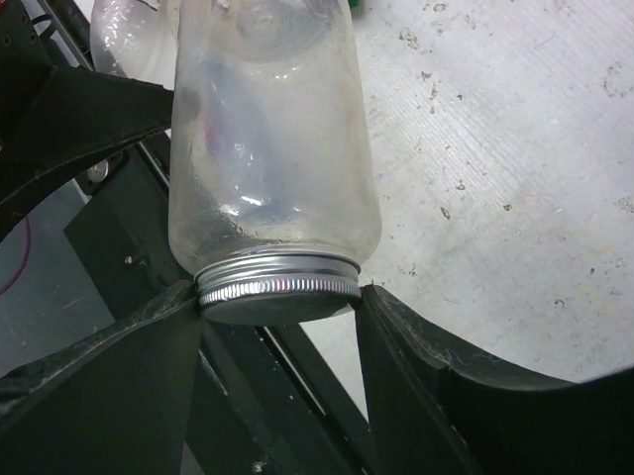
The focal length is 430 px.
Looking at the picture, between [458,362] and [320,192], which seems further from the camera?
[320,192]

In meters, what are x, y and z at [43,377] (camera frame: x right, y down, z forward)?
(-0.043, 0.022, 0.063)

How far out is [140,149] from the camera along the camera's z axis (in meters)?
0.446

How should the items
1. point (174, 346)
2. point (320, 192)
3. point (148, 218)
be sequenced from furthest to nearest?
point (148, 218), point (320, 192), point (174, 346)

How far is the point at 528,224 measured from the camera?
12.97 inches

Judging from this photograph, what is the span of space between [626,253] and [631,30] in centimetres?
15.6

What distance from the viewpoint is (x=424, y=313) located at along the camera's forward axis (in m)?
0.351

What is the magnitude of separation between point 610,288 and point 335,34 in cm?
28.0

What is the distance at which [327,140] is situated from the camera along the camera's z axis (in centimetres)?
13.3

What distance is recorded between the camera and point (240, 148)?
128 millimetres

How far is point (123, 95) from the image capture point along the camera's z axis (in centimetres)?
20.0

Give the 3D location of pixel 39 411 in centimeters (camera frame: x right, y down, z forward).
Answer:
(-3.3, 2.1, 4.8)

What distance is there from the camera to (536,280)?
1.073ft

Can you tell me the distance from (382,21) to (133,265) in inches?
13.13

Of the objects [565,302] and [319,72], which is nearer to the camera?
[319,72]

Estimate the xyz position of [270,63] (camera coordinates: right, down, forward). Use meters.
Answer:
(-0.015, -0.055, 0.135)

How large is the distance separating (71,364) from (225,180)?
0.227 feet

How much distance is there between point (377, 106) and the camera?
365 mm

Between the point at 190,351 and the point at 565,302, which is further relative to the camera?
the point at 565,302

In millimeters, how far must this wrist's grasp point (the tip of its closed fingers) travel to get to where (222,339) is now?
279

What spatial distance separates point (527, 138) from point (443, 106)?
67 millimetres

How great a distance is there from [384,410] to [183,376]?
2.16 inches

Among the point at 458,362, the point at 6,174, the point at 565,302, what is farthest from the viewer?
the point at 565,302

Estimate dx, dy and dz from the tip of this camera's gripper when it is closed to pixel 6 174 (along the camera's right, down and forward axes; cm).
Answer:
(-12.1, -4.5, 2.7)

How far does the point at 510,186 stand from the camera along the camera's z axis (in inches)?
13.12

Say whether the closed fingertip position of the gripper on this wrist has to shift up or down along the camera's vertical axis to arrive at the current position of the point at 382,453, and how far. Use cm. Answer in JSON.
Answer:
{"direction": "down", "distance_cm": 3.6}

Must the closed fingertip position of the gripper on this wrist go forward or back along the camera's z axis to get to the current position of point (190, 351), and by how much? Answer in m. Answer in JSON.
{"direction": "back", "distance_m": 0.024}
